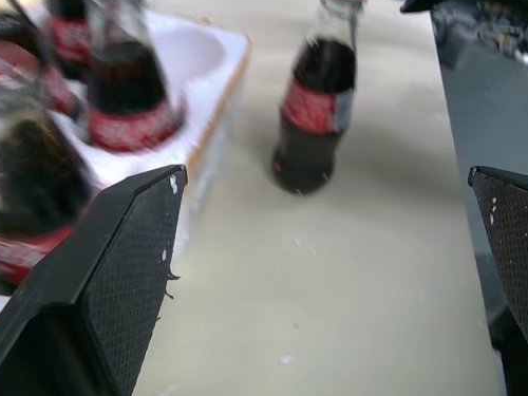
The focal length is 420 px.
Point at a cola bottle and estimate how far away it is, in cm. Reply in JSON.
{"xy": [319, 93], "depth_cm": 28.8}
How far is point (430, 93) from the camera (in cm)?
48.9
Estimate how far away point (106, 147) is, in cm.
23.0
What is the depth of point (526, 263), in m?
0.08
